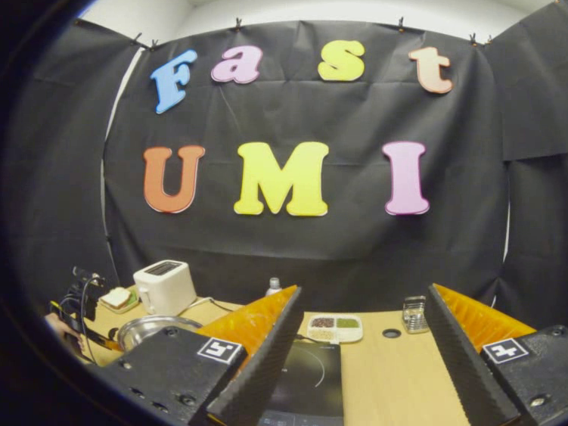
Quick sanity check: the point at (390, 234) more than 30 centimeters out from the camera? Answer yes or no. Yes.
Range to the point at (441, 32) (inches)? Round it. 29 inches.
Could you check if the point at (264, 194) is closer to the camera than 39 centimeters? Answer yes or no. No.
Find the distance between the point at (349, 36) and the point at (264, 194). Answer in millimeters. 936 millimeters.
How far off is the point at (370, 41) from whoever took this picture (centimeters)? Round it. 82 centimeters.
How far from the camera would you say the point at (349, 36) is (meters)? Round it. 0.84 meters.
